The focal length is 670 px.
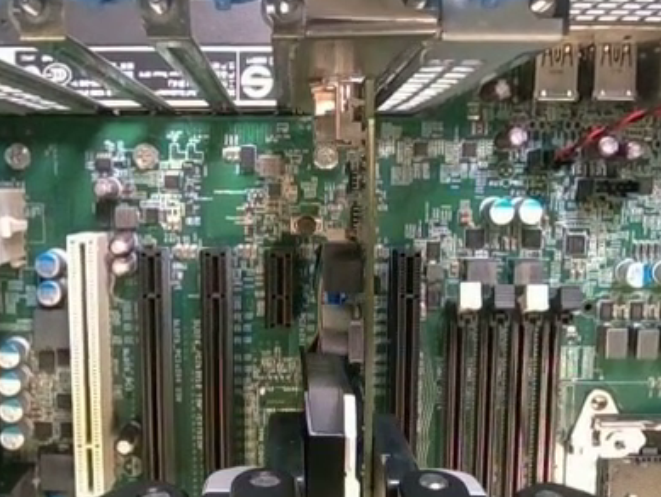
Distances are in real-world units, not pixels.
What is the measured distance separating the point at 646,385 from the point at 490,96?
0.111 metres

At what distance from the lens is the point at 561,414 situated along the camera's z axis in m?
0.231

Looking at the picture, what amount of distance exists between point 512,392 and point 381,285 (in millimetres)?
57

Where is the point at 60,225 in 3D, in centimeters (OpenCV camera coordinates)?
(-8.9, -0.8, 21.5)

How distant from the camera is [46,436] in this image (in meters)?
0.218

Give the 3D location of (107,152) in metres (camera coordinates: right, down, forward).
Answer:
(-0.073, -0.031, 0.215)

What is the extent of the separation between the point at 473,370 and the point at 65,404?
137mm

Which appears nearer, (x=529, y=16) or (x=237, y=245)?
(x=529, y=16)

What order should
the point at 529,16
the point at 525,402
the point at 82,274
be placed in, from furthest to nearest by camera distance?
the point at 525,402, the point at 82,274, the point at 529,16

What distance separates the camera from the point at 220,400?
220 mm

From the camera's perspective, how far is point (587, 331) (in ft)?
0.753

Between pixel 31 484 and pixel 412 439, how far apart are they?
127mm

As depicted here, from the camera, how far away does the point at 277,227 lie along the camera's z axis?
22.0 centimetres

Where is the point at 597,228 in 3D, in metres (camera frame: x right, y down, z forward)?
(0.088, -0.006, 0.227)

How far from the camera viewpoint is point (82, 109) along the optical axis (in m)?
0.202

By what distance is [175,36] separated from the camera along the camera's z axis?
10.8 centimetres

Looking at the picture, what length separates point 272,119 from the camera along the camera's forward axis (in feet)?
0.715

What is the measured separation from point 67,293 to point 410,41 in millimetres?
150

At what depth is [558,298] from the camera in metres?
0.209

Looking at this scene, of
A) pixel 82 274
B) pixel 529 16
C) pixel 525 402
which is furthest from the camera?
pixel 525 402

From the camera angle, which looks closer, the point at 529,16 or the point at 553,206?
the point at 529,16

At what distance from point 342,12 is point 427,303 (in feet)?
0.436

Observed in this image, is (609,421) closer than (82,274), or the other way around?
(82,274)
